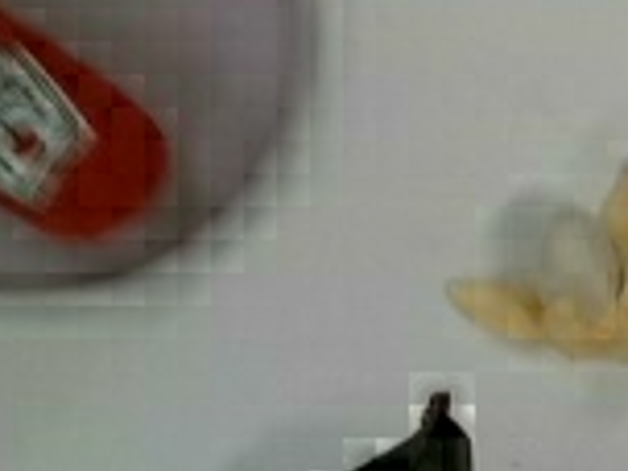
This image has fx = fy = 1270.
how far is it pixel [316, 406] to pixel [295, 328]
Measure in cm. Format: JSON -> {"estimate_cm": 3.4}
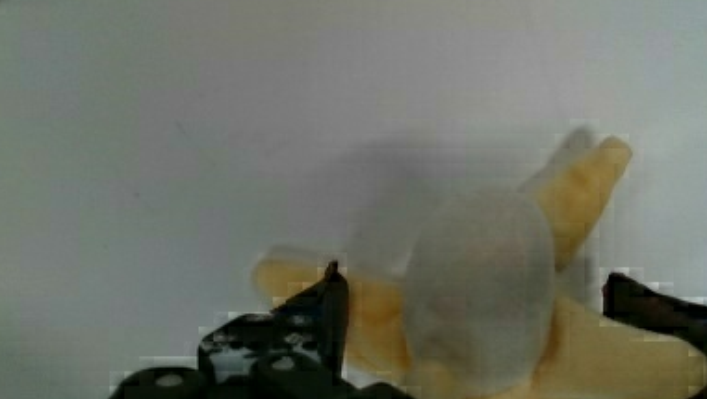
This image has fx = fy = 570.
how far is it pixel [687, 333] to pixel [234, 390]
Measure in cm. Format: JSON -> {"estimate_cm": 10.2}
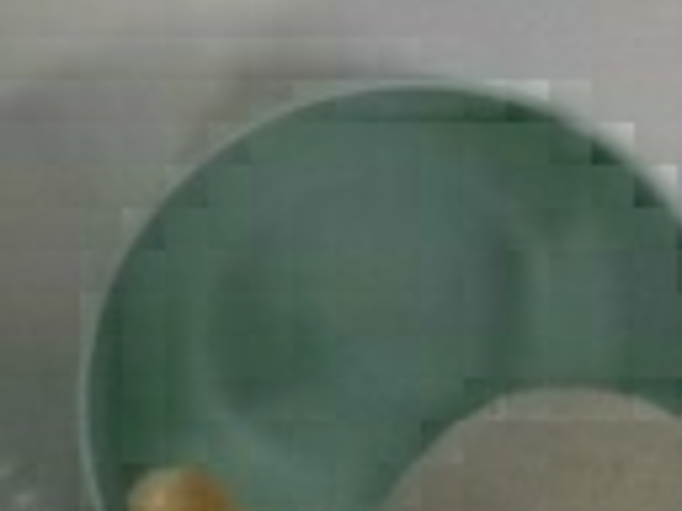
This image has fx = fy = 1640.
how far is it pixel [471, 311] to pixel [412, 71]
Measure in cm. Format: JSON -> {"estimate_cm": 5.9}
